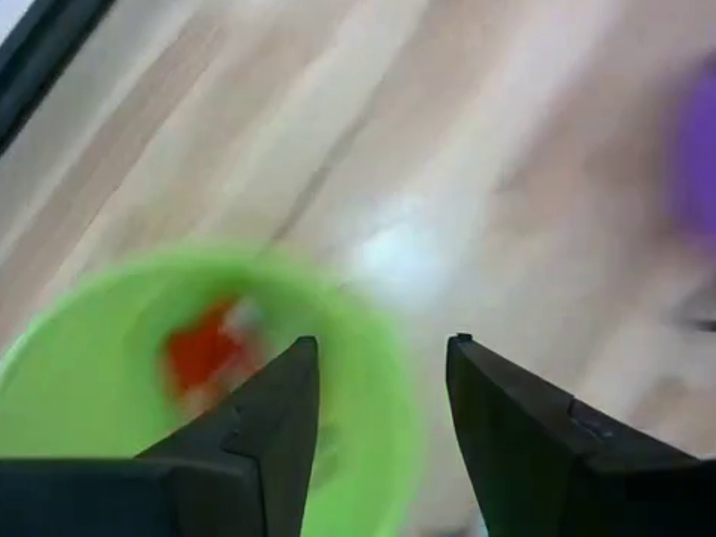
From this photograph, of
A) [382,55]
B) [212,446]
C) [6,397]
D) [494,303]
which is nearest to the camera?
[212,446]

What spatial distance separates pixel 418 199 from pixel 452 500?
0.196 meters

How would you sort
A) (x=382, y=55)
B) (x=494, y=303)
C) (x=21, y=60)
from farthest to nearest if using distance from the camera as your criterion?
(x=494, y=303) → (x=382, y=55) → (x=21, y=60)

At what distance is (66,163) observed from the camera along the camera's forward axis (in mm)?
246

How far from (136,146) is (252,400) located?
0.733 feet

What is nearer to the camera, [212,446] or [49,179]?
[212,446]

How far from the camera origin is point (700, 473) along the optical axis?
4.1 centimetres

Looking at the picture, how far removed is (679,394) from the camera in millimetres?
350

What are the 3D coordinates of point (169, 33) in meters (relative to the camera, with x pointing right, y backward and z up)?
(-0.100, -0.252, 0.125)

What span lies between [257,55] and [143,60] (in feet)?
0.195

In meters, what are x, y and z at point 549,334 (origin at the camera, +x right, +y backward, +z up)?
(0.126, -0.321, -0.044)

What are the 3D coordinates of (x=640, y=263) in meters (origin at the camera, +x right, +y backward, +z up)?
(0.192, -0.333, 0.003)

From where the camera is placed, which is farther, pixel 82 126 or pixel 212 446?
pixel 82 126

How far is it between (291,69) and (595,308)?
0.247 meters

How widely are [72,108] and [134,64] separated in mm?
39

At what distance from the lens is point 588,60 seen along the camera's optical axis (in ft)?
1.021

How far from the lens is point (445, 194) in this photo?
11.68 inches

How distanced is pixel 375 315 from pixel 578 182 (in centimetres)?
15.8

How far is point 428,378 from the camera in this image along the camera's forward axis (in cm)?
30.4

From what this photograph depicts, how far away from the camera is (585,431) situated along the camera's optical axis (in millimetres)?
65

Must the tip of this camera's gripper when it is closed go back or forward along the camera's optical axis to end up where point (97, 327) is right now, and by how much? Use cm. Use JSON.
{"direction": "forward", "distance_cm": 5.9}

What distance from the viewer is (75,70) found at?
24.3 cm

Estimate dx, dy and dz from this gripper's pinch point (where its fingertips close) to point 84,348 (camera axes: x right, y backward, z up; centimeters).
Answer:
(-10.5, -6.0, -0.9)

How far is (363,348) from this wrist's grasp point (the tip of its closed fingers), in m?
0.068

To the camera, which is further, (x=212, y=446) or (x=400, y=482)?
(x=400, y=482)

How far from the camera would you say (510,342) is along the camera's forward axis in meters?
0.315

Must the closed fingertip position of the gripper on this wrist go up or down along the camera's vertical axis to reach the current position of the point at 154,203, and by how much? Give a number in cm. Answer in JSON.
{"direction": "up", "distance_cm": 5.5}
